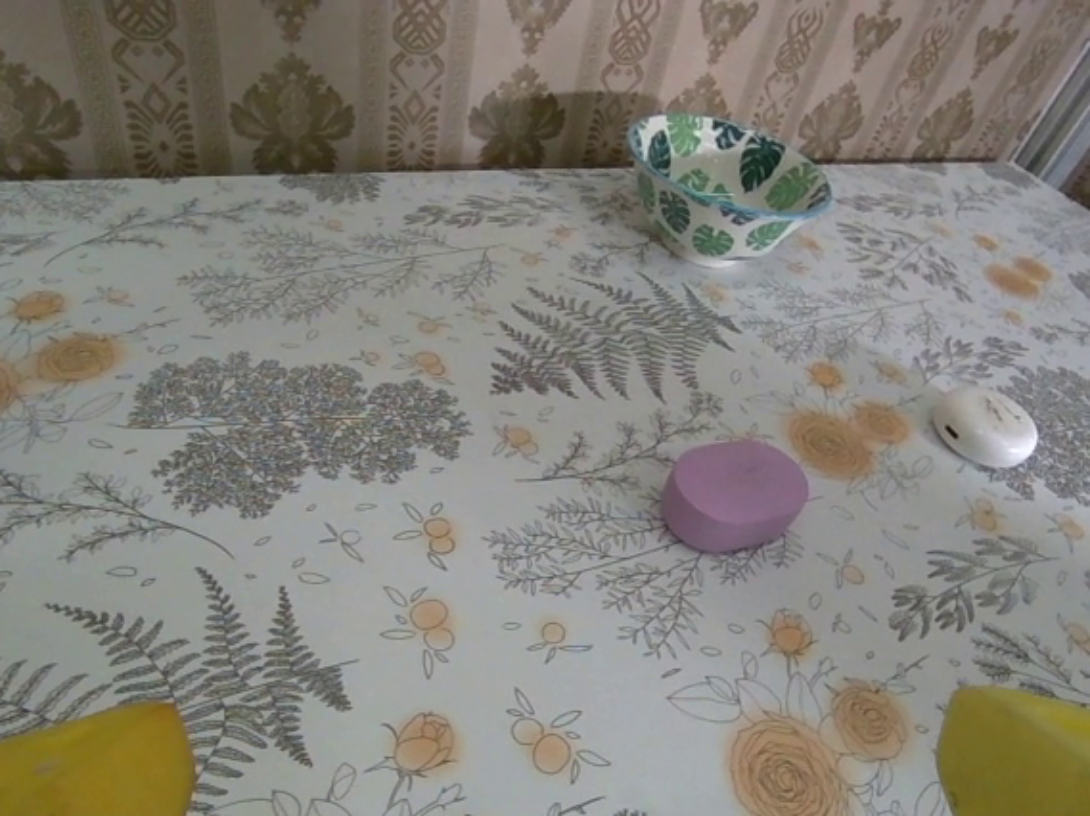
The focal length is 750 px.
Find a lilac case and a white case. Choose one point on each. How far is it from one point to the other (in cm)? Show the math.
Lilac case: pixel (734, 495), depth ≈ 28.7 cm
White case: pixel (983, 428), depth ≈ 36.4 cm
Difference in the image plane ≈ 14.5 cm
Depth difference = 36.4 − 28.7 = 7.7 cm
Distance = √(difference in the image plane² + depth difference²) = √(14.5² + 7.7²) = 16.4 cm
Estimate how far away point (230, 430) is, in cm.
29.1
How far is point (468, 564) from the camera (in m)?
0.271
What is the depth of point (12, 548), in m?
0.239
